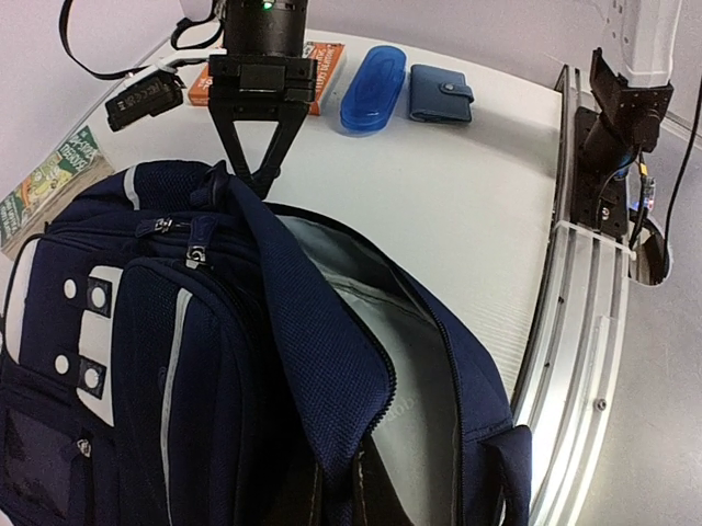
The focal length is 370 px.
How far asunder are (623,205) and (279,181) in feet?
1.290

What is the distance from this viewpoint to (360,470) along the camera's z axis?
0.072 metres

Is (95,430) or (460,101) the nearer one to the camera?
(95,430)

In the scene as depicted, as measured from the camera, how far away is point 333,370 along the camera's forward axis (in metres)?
0.094

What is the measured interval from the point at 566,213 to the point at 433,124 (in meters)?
0.189

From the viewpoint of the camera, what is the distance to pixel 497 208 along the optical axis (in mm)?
367

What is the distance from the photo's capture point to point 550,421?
0.257 meters

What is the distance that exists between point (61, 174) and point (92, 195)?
24.8cm

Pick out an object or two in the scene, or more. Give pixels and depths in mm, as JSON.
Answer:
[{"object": "blue case", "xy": [373, 88], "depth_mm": 425}, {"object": "wallet", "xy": [441, 93], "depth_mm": 430}]

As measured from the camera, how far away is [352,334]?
4.11 inches

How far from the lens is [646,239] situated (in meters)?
0.325

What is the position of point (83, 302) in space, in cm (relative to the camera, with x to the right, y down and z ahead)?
(-18.6, 3.4, 22.5)

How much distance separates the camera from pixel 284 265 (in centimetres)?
12.5

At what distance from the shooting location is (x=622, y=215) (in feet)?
1.089

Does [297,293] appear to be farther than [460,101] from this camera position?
No

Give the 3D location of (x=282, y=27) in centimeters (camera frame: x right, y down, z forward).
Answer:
(-3.7, -14.5, 20.5)

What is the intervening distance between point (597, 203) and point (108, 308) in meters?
0.462

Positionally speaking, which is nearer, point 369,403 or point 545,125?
point 369,403
